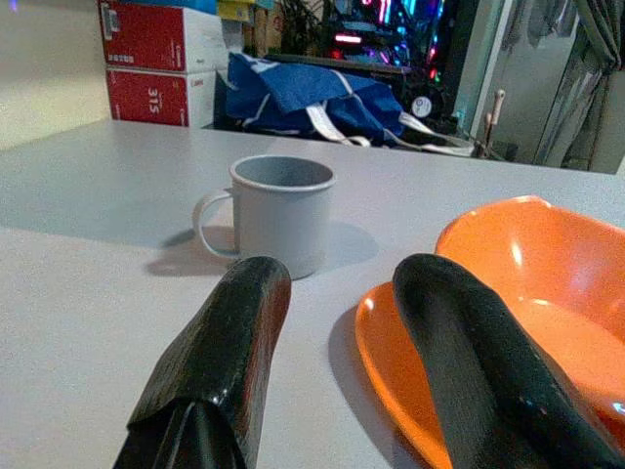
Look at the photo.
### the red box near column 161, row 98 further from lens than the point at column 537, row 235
yep

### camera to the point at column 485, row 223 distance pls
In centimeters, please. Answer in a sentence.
From where the picture was taken, the point at column 485, row 223 is about 28.9 cm away.

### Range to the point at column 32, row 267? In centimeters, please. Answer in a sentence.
In camera coordinates, the point at column 32, row 267 has a depth of 29.7 cm.

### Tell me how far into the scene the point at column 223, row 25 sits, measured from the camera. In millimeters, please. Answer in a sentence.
From where the picture was taken, the point at column 223, row 25 is about 790 mm away.

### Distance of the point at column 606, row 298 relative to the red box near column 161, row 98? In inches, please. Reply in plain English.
Straight-line distance, the red box near column 161, row 98 to the point at column 606, row 298: 28.1 in.

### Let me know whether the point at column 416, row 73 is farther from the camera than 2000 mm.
nope

